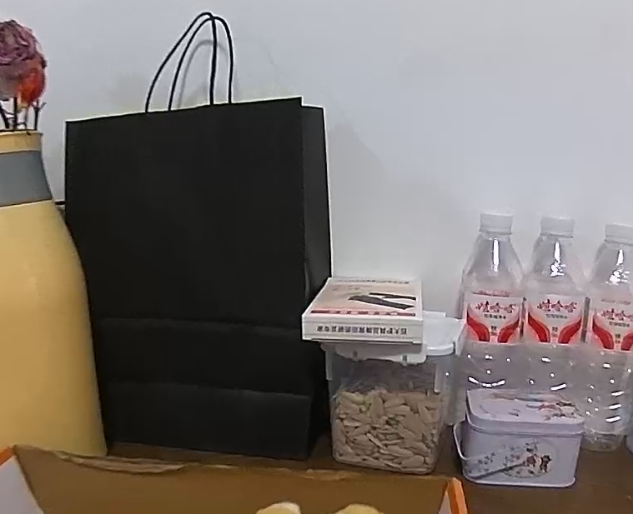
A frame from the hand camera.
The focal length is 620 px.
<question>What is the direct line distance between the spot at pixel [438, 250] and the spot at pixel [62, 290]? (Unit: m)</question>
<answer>about 0.361 m</answer>
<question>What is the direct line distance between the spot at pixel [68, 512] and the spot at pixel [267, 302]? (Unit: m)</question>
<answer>about 0.244 m</answer>
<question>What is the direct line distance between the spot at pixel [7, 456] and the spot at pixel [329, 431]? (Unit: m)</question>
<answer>about 0.312 m</answer>
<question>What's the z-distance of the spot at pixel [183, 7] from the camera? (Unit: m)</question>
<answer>about 0.636 m</answer>
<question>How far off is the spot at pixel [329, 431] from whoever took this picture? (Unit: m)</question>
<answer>about 0.595 m</answer>
